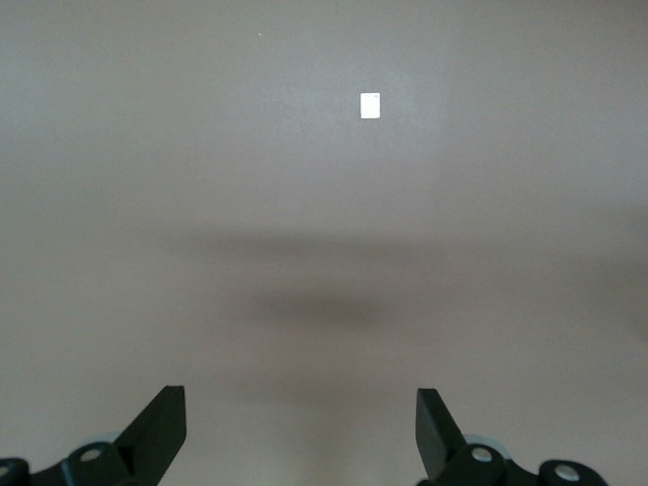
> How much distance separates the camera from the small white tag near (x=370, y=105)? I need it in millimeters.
About 501 mm
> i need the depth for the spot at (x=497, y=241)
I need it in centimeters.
About 53.5 cm
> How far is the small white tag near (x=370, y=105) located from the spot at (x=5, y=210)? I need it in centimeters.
About 52.3 cm
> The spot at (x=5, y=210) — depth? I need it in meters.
About 0.544 m
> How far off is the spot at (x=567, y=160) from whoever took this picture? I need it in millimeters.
About 509 mm
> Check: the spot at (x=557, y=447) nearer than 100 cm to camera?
Yes
